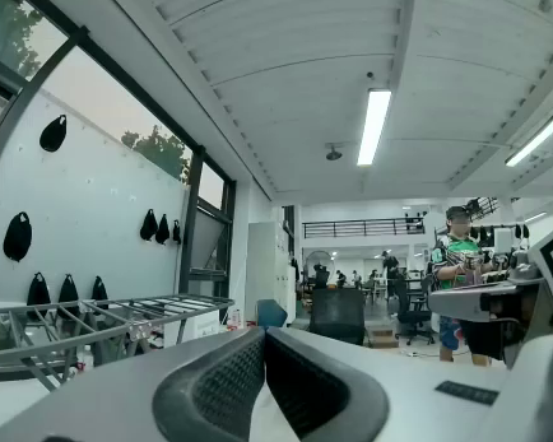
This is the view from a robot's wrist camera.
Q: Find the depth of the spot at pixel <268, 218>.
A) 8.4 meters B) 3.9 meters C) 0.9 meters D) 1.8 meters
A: B
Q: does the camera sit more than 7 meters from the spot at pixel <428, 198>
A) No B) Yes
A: A
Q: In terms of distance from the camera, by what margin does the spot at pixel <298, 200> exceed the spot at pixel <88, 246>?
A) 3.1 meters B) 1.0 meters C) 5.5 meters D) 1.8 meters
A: A
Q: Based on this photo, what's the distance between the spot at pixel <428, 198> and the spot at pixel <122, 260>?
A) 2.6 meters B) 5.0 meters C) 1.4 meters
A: B
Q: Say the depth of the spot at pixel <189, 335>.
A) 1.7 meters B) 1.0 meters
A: B
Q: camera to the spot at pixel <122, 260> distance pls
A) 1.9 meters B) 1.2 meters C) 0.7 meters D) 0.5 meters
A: B
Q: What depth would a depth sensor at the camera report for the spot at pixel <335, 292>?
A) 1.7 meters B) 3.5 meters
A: A
